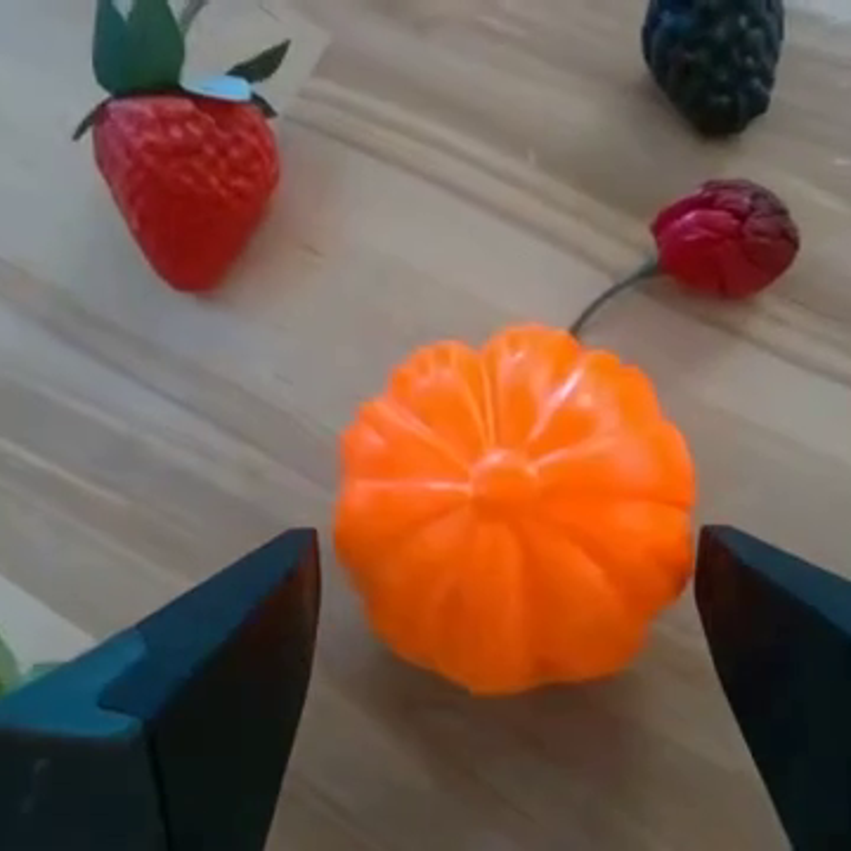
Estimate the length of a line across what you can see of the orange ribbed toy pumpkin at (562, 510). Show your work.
True size ≈ 4.5 cm
Edge pixels: (336, 510), (689, 510)
Size in the image = 689 - 336 = 353 px
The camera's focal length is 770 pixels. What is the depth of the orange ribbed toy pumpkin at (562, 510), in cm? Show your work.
Depth = focal length × true size / size in the image = 770 × 4.5 / 353 = 9.8 cm
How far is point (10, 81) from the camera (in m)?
0.174
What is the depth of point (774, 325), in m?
0.131
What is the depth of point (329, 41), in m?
0.160
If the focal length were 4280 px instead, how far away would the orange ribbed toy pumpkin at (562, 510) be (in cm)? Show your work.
Depth = focal length × true size / size in the image = 4280 × 4.5 / 353 = 54.6 cm
